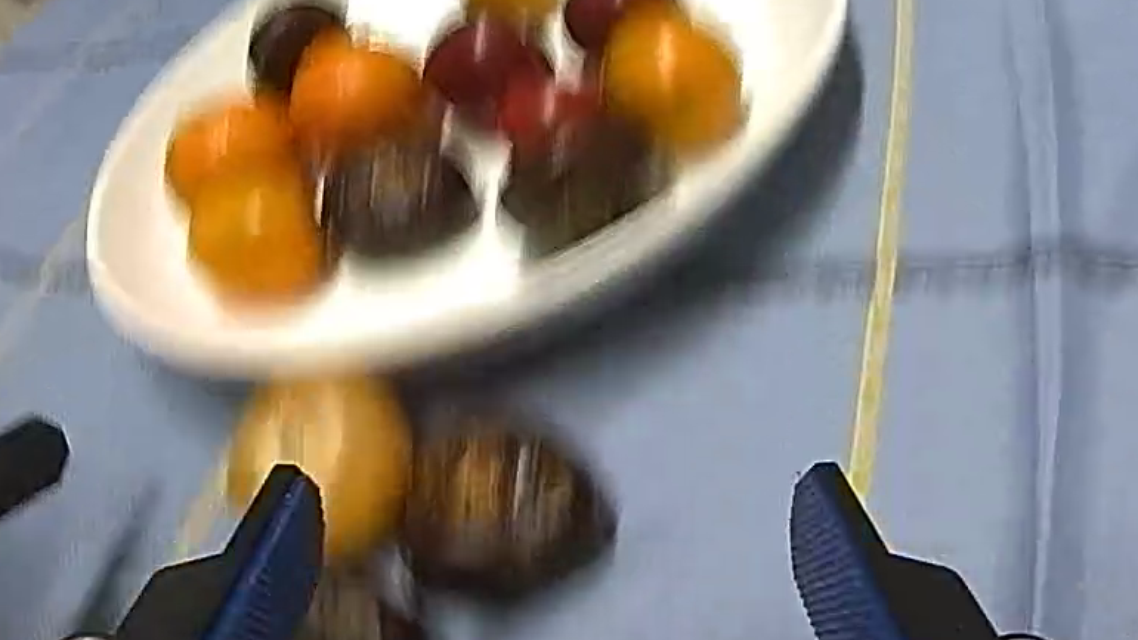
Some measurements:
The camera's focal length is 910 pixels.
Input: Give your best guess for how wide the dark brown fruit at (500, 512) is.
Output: About 42 millimeters, judging by the image.
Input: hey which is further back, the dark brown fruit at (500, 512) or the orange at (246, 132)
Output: The orange is further away.
